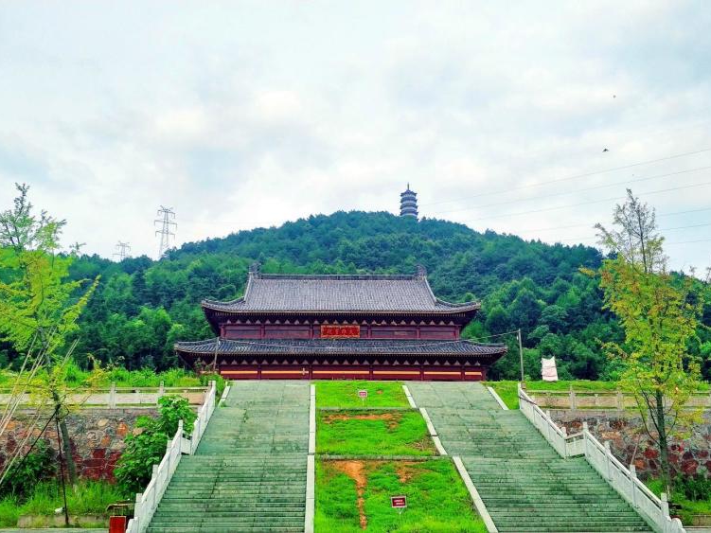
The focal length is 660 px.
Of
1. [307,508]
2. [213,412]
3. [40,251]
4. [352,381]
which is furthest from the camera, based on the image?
[352,381]

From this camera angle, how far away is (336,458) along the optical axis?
2127 cm

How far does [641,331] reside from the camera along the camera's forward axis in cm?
2152

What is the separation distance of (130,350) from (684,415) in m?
44.4

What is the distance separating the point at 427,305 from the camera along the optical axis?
4211 cm

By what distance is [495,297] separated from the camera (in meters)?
77.0

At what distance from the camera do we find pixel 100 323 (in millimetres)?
59129

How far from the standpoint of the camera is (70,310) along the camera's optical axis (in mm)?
22256

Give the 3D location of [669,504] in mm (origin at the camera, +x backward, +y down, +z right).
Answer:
(-19381, 6960, 9201)

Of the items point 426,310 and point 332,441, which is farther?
point 426,310

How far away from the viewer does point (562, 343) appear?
6068cm

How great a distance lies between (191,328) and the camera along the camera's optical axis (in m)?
58.9

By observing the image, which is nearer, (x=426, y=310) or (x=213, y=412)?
(x=213, y=412)

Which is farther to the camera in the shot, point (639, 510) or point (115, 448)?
point (115, 448)

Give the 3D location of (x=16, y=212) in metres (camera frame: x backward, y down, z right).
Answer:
(-21.79, -1.79, -11.27)

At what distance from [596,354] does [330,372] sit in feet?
96.9

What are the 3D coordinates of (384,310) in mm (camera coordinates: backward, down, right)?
(-39365, 2665, 1752)

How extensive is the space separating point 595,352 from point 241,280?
39765 millimetres

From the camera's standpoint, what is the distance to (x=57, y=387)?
825 inches

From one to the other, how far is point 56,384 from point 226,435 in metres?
6.17

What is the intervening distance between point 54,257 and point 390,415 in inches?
549

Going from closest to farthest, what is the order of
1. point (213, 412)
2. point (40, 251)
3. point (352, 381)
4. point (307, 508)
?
point (307, 508), point (40, 251), point (213, 412), point (352, 381)

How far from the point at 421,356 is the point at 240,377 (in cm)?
1033
